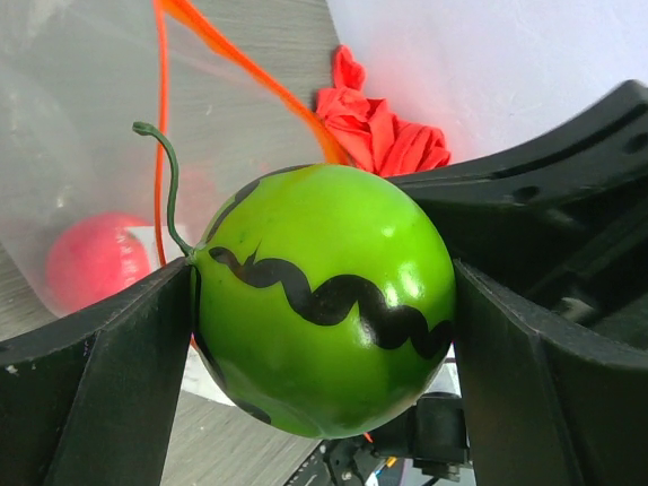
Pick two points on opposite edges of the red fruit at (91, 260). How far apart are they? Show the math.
True size ≈ 6.7 cm
Opposite edges: (47, 280), (136, 240)
Apparent size = √((136 − 47)² + (280 − 240)²) = 98 px
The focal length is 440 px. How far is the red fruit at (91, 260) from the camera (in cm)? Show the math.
Distance from the camera = focal length × true size / apparent size = 440 × 6.7 / 98 = 30.1 cm
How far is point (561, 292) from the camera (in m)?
0.141
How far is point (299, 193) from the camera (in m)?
0.118
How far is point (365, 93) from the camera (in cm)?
80.3
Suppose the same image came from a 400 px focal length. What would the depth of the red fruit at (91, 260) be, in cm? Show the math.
Distance from the camera = focal length × true size / apparent size = 400 × 6.7 / 98 = 27.3 cm
